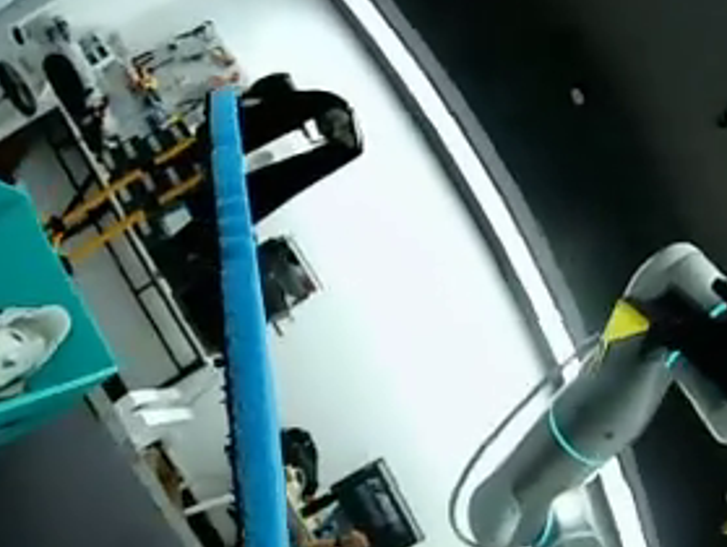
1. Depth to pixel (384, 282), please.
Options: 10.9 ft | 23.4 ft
10.9 ft
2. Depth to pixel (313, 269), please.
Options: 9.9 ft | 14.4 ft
9.9 ft
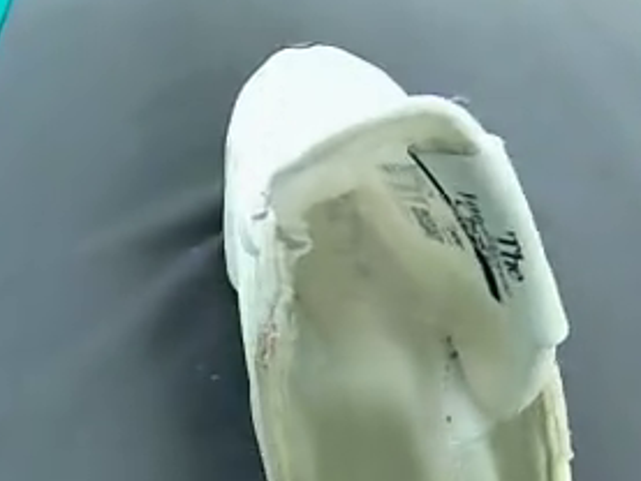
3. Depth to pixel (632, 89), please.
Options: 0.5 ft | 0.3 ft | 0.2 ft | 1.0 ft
1.0 ft
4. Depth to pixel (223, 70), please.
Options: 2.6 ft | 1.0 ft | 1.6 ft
1.0 ft
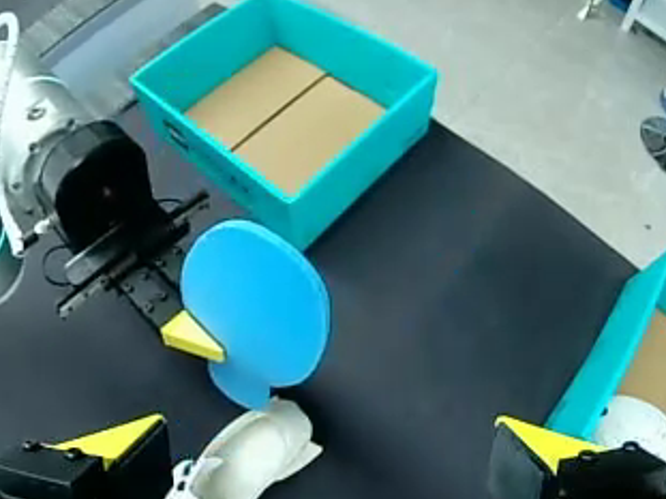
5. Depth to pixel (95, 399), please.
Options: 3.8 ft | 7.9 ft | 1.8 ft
1.8 ft
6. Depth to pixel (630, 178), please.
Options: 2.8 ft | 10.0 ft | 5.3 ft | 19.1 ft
5.3 ft
